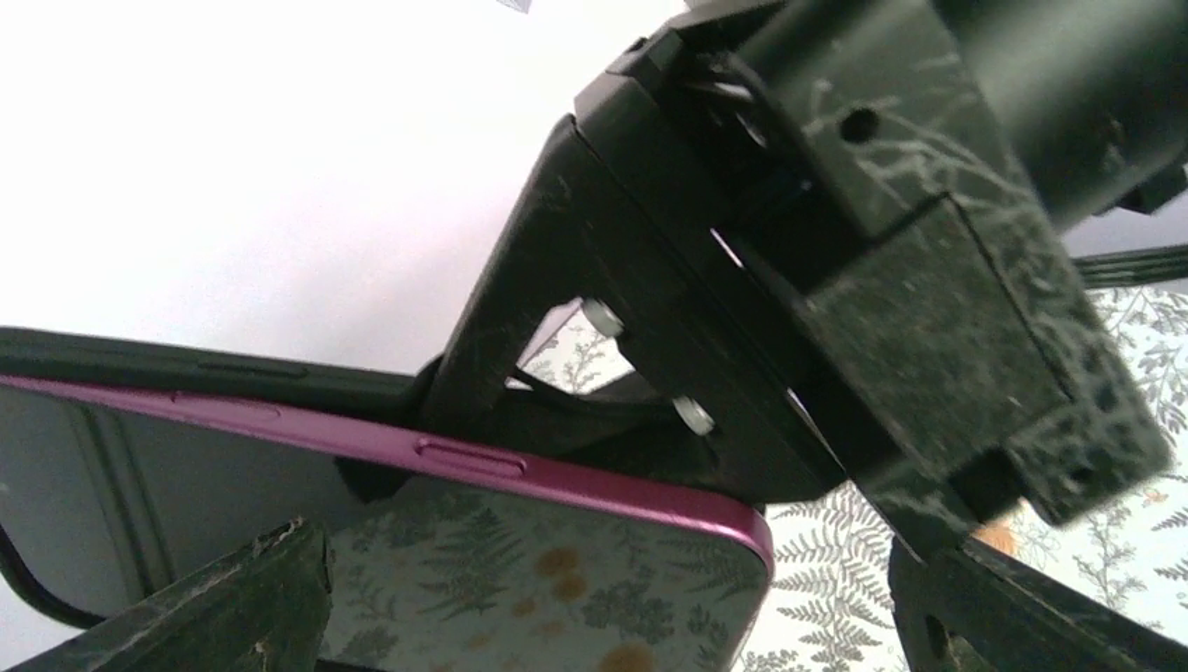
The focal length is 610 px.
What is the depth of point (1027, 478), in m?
0.06
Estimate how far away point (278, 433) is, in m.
0.09
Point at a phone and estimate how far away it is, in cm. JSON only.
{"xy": [534, 563], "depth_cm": 9.9}
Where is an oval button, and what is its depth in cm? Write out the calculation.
Position in the image: (488, 465)
Endpoints: (417, 450), (525, 471)
Apparent size = √((525 − 417)² + (471 − 450)²) = 110 px
Actual size ≈ 1.7 cm
Depth = focal length × actual size / apparent size = 610 × 1.7 / 110 = 9.4 cm
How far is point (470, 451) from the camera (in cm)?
9.4
